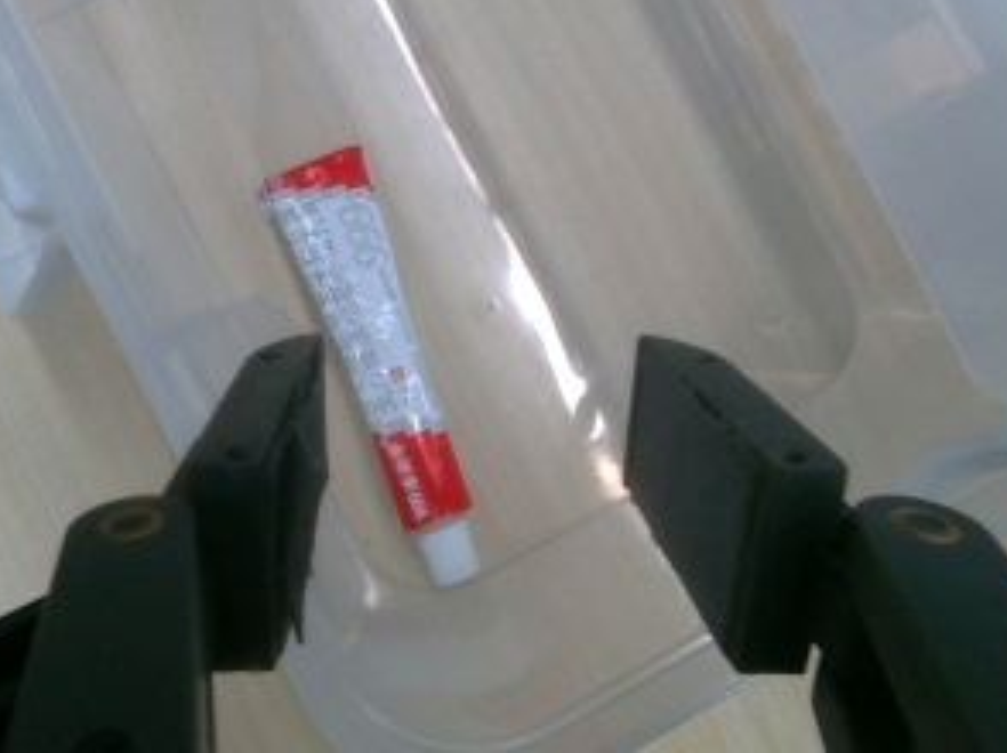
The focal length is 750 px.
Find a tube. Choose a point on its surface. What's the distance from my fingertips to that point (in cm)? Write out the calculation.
Where the fingertips would meet: at (468, 385), depth ~ 11.2 cm
Tube: at (316, 196), depth ~ 21.9 cm
Ahead = object depth - fingertip depth = 21.9 - 11.2 = 10.7 cm
Right of the fingertips ~ -3.6 cm
Down from the fingertips ~ -4.9 cm
Total distance = sqrt(ahead**2 + right**2 + down**2) = sqrt(10.7**2 + (-3.6)**2 + (-4.9)**2) = 12.3 cm
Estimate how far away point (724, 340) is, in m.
0.233
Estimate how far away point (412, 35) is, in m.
0.232
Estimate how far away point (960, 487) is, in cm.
23.4
